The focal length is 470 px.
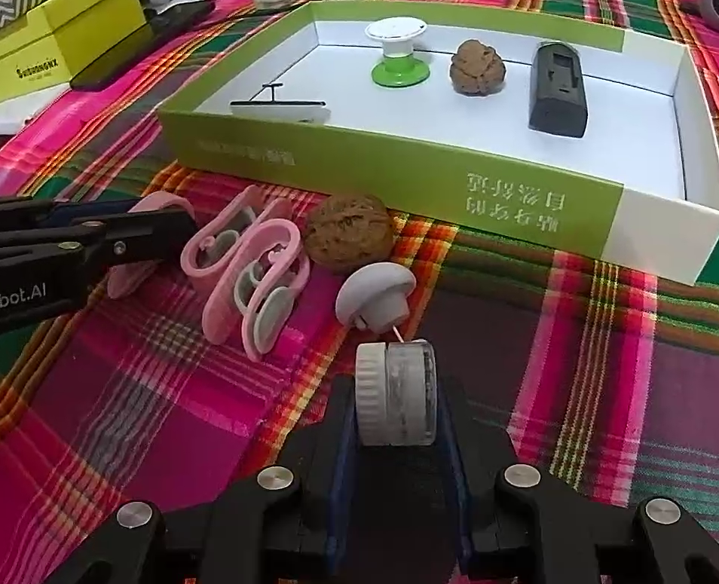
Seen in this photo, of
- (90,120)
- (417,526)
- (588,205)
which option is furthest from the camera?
(90,120)

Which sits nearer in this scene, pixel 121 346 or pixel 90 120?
pixel 121 346

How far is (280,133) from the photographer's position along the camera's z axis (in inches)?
6.68

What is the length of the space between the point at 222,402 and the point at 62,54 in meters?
0.45

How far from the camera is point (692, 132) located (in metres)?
0.16

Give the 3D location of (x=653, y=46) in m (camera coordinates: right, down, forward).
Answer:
(0.156, -0.131, 0.186)

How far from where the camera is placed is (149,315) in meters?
0.17

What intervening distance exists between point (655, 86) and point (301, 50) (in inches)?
8.76

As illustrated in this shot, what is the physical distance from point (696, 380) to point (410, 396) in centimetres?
9.1

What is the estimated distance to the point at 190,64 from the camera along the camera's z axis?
32.2cm

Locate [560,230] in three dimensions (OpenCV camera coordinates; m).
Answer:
(0.067, -0.020, 0.145)

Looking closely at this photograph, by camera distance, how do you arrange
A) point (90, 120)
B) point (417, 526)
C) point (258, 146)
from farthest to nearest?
1. point (90, 120)
2. point (258, 146)
3. point (417, 526)

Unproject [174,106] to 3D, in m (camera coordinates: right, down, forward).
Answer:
(-0.093, -0.090, 0.203)

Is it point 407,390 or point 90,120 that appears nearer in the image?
point 407,390

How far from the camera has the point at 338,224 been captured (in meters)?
0.15

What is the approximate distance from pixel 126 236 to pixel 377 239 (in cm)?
8.8

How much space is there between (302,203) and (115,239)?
0.258 feet

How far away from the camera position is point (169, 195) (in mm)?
181

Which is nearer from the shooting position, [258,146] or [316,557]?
[316,557]

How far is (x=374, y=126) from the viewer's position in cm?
21.7

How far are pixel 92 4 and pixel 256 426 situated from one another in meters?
0.50

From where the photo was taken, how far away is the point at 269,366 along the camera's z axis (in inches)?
5.72

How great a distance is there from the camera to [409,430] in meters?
0.11
